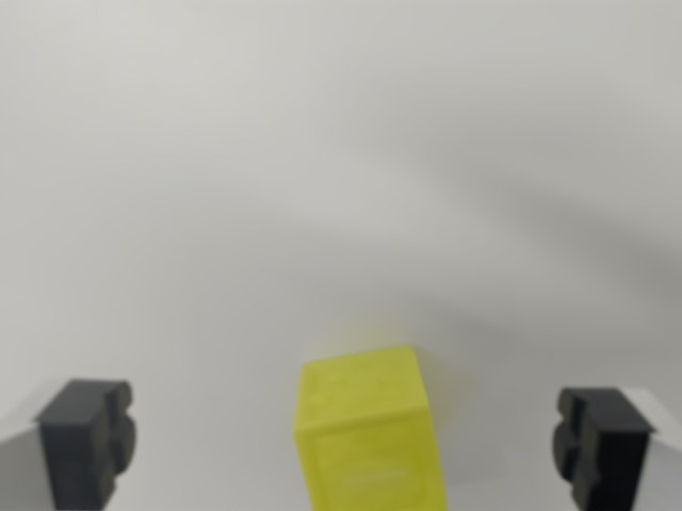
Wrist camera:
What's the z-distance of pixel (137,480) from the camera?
Pixel (137,480) sits about 27.2 centimeters away.
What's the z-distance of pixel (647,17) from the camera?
Pixel (647,17) sits about 21.5 centimeters away.
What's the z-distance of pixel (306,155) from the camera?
Pixel (306,155) sits about 22.9 centimeters away.
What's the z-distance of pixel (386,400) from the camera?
Pixel (386,400) sits about 21.0 centimeters away.
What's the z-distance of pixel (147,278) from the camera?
Pixel (147,278) sits about 24.3 centimeters away.
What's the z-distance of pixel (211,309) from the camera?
Pixel (211,309) sits about 24.7 centimeters away.
